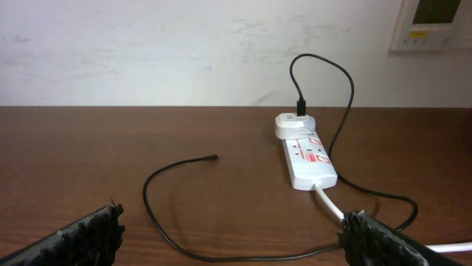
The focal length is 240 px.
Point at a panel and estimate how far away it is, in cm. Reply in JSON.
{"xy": [432, 21], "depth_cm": 48.8}
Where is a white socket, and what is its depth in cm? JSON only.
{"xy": [306, 154], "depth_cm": 38.2}
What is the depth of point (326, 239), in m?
0.276
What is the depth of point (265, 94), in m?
0.604
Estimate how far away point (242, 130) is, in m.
0.508
